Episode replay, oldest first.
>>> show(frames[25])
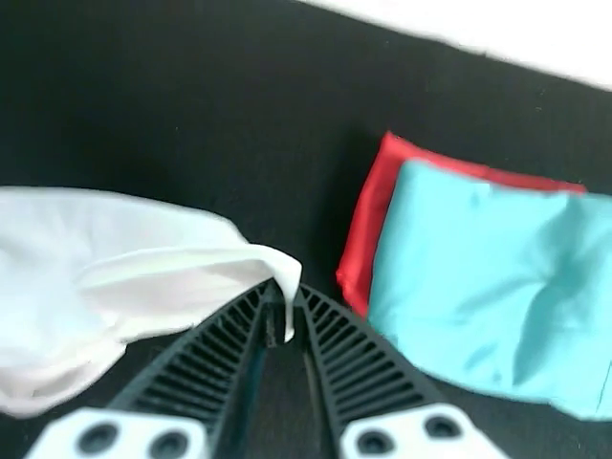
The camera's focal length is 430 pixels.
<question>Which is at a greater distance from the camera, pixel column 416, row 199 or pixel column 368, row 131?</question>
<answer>The more distant is pixel column 368, row 131.</answer>
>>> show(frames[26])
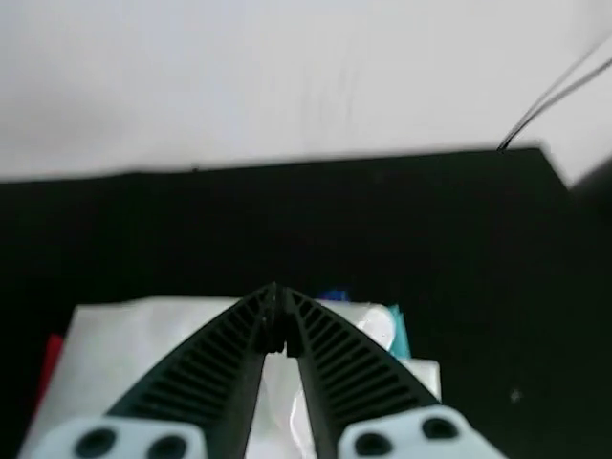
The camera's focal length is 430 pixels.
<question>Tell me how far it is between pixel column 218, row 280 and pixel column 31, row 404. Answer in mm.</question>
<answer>Roughly 130 mm.</answer>
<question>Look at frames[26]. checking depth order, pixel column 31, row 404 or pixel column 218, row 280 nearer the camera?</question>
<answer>Looks like pixel column 31, row 404.</answer>
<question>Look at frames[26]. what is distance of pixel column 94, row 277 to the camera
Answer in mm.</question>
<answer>Around 298 mm.</answer>
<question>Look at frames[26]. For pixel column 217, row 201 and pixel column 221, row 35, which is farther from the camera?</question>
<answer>Pixel column 217, row 201, it's more distant.</answer>
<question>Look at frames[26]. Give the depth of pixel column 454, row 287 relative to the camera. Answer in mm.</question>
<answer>About 335 mm from the camera.</answer>
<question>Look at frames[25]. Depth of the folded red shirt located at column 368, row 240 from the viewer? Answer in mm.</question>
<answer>I'd say 295 mm.</answer>
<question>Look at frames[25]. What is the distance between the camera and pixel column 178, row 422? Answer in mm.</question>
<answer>75 mm or so.</answer>
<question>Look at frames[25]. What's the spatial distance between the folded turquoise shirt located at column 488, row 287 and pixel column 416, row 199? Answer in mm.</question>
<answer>Straight line: 69 mm.</answer>
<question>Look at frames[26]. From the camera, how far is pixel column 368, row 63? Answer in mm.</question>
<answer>Maybe 329 mm.</answer>
